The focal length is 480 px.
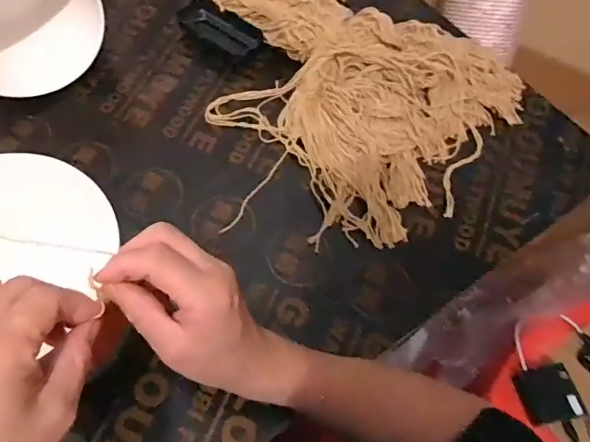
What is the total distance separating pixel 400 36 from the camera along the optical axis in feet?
1.786

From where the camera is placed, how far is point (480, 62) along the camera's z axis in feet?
1.828

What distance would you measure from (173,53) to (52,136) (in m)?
0.175

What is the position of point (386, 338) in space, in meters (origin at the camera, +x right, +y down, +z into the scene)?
(0.080, 0.105, 0.433)

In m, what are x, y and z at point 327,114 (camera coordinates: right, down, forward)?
(0.034, -0.116, 0.523)

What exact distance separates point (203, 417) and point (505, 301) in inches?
23.72

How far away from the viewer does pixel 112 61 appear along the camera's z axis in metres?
0.563

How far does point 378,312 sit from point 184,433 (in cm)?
20.0

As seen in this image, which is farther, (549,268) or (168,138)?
(549,268)

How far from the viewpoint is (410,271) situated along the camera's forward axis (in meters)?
0.471

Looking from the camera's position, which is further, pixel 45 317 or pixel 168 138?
pixel 168 138

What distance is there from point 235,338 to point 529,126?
1.427ft

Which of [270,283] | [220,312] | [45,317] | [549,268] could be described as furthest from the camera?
[549,268]

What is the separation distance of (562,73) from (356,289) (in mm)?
1019

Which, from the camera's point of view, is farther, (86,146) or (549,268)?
(549,268)

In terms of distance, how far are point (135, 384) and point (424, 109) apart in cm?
40.6

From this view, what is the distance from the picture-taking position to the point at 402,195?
50.2 cm

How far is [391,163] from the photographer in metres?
0.503

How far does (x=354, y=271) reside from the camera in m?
0.467

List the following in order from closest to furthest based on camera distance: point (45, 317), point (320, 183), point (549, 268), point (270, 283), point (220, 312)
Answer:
1. point (45, 317)
2. point (220, 312)
3. point (270, 283)
4. point (320, 183)
5. point (549, 268)

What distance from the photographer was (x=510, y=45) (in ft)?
3.326

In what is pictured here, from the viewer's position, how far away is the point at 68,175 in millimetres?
334

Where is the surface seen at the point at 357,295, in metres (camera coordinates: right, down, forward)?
(0.058, 0.071, 0.456)
